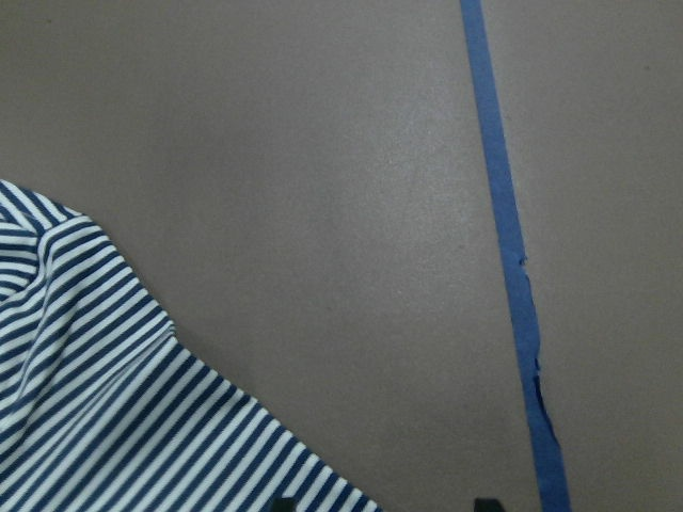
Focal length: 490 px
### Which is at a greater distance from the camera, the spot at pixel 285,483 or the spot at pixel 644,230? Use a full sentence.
Between the spot at pixel 285,483 and the spot at pixel 644,230, the greater distance from the camera belongs to the spot at pixel 644,230.

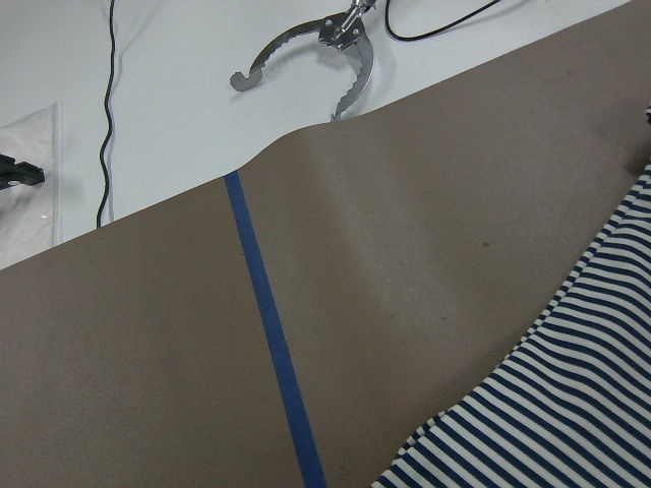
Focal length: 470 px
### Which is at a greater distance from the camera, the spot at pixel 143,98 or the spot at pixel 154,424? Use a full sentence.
Between the spot at pixel 143,98 and the spot at pixel 154,424, the greater distance from the camera belongs to the spot at pixel 143,98.

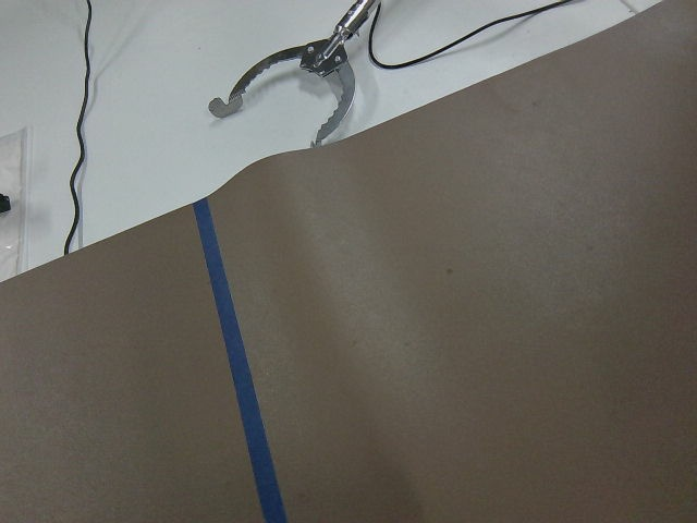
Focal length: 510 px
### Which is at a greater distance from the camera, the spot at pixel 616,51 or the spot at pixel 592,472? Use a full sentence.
Between the spot at pixel 616,51 and the spot at pixel 592,472, the greater distance from the camera belongs to the spot at pixel 616,51.

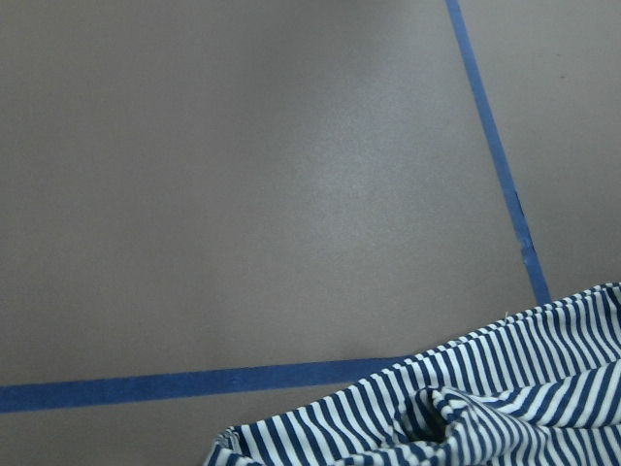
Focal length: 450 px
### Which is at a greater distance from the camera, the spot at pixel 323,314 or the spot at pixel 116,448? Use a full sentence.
Between the spot at pixel 323,314 and the spot at pixel 116,448, the greater distance from the camera belongs to the spot at pixel 323,314.

